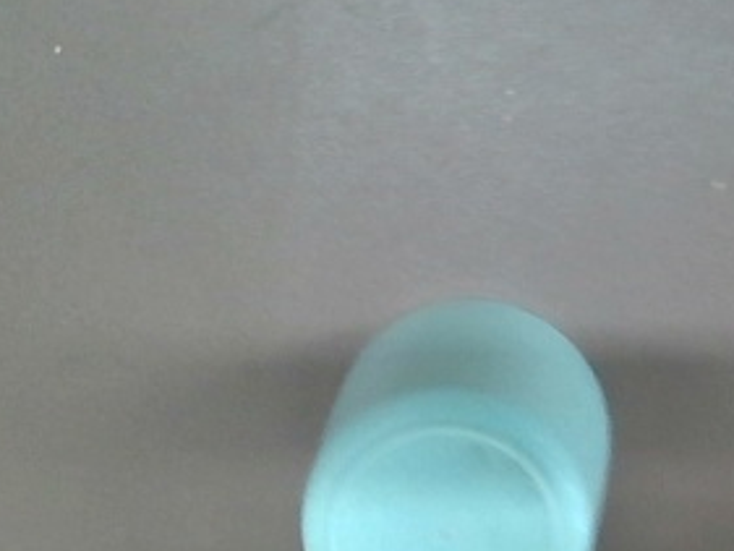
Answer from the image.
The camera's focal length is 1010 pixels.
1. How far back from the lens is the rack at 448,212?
I don't see a rack.
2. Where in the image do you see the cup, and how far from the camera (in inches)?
455,507, 7.5 inches
